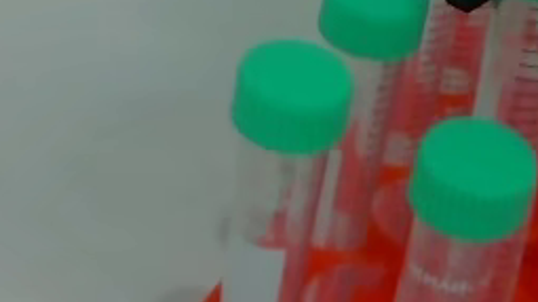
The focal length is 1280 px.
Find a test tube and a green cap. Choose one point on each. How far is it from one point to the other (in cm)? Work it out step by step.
Test tube: pixel (294, 89), depth ≈ 22.2 cm
Green cap: pixel (473, 184), depth ≈ 21.1 cm
Difference across the image ≈ 3.4 cm
Depth difference = 22.2 - 21.1 = 1.1 cm
Distance = sqrt(difference across the image^2 + depth difference^2) = sqrt(3.4^2 + 1.1^2) = 3.6 cm
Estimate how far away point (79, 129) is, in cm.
38.8
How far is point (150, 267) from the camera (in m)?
0.350
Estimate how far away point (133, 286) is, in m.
0.343
